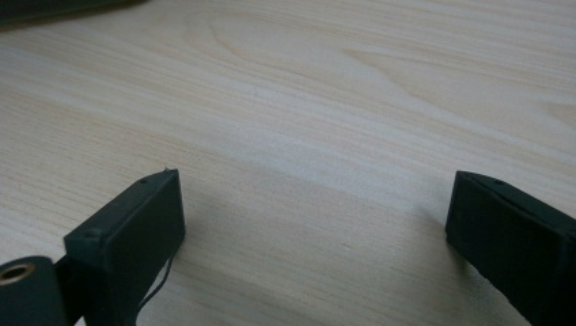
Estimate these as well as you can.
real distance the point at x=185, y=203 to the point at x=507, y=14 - 18.3 cm
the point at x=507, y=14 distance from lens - 15.3 cm
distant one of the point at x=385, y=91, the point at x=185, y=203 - the point at x=385, y=91
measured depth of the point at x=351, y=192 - 10.6 cm
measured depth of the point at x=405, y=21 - 15.1 cm
